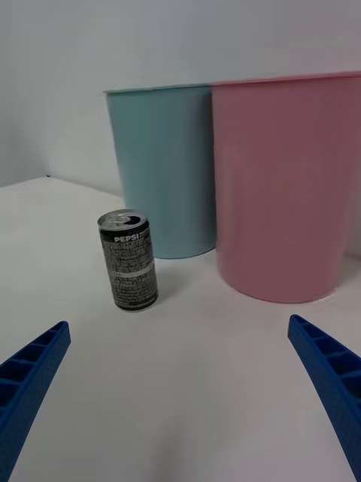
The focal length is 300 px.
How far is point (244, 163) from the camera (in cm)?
27.2
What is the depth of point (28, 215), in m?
0.620
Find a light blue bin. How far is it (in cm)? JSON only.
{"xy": [161, 169], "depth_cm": 36.5}
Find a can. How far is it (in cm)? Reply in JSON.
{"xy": [128, 261], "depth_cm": 29.9}
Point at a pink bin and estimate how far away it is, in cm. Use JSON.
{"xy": [289, 181], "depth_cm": 25.7}
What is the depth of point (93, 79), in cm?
60.1
